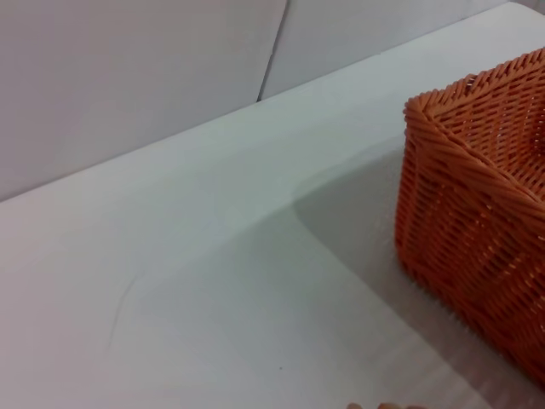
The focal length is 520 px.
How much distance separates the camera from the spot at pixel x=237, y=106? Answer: Close to 39.1 cm.
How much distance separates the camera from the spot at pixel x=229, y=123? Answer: Close to 37.8 cm.
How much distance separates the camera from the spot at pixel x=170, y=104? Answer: Close to 32.9 cm.
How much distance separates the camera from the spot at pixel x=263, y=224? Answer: Close to 31.3 cm.
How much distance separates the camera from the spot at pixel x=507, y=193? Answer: Close to 22.4 cm.
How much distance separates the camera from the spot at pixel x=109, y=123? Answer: Close to 29.9 cm.
